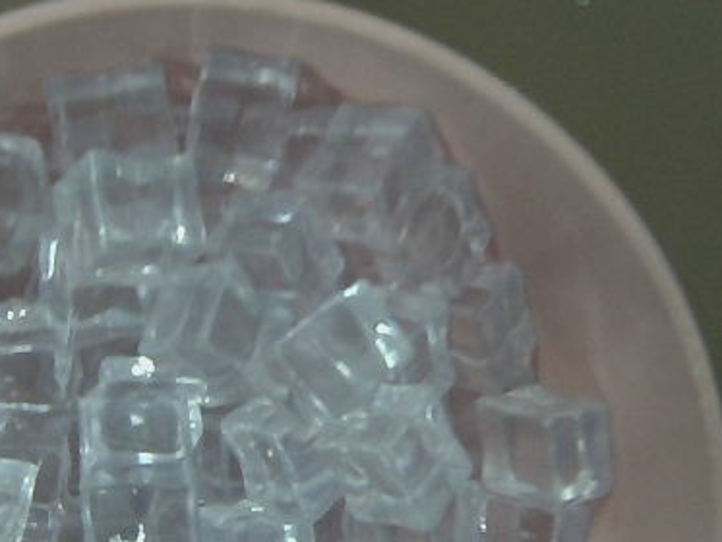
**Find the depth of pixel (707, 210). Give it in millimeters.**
267

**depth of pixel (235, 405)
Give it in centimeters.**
19.8

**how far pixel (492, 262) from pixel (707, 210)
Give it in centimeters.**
8.9

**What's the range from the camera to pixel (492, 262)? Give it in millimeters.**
214

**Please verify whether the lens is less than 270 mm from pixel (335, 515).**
yes

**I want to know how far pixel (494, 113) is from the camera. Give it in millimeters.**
183

